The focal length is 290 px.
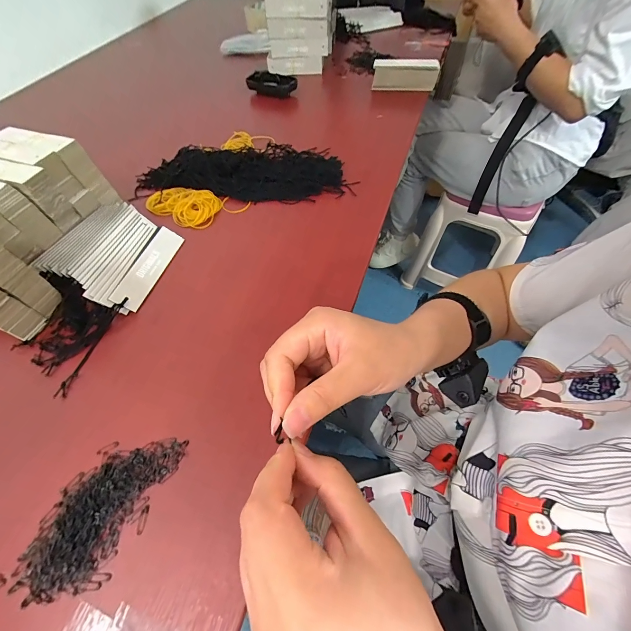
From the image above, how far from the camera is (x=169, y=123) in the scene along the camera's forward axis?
1094 millimetres

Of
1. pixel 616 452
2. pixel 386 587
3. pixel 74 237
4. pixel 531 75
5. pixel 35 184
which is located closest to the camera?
pixel 386 587

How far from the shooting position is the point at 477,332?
27.7cm

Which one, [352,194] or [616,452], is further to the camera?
[352,194]

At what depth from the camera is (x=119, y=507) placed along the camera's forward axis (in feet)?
0.817

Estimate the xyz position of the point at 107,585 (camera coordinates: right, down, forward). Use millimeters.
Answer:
(-160, 207, 226)

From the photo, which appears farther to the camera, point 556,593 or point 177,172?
point 177,172

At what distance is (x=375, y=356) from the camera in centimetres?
17.8

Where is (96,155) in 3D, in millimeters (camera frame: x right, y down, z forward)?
(-886, -647, 1189)

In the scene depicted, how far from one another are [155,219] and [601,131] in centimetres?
103.5

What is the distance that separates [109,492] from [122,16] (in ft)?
6.477

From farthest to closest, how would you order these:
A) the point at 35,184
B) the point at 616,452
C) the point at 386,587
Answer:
the point at 35,184 → the point at 616,452 → the point at 386,587

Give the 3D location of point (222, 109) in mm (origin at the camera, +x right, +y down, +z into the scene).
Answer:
(-312, -693, 989)

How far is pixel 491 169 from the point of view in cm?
86.9

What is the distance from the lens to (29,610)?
21.9cm

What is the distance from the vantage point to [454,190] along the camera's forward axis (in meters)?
0.973

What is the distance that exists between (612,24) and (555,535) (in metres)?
0.798

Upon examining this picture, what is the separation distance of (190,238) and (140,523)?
0.345 metres

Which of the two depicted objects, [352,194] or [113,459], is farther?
[352,194]

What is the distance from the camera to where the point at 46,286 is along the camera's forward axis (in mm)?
346

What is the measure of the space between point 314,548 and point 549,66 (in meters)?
0.933

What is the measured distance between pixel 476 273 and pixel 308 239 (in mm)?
227

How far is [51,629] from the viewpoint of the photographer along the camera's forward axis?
0.703 ft
